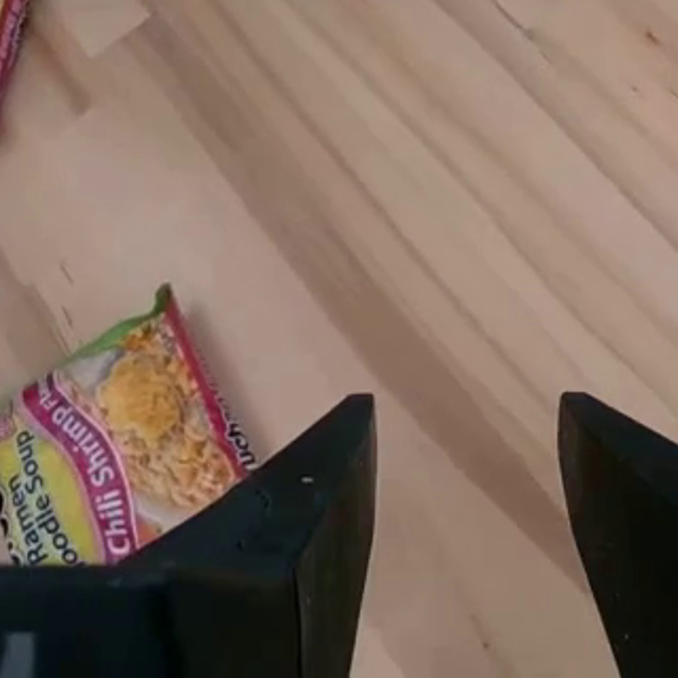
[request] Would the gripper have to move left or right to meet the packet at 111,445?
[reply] To bring the tool in line with the packet at 111,445, nudge it left.
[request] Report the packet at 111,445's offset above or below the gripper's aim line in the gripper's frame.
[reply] From the hand camera's perspective, the packet at 111,445 is offset from the gripper centerline by 0.10 m down.
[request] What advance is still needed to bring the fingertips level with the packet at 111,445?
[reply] Depth-wise, along the approach, the packet at 111,445 lies in front of the fingers by 0.14 m.
